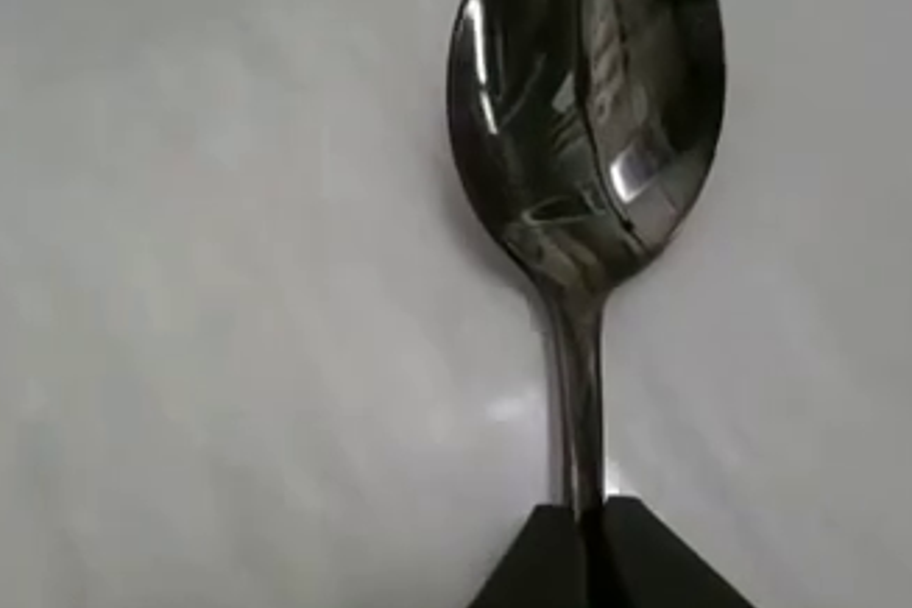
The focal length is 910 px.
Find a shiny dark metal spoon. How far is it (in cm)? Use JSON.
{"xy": [584, 82], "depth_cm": 10.7}
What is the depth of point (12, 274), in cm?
11.8
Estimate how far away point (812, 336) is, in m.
0.12
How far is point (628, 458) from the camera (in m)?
0.11
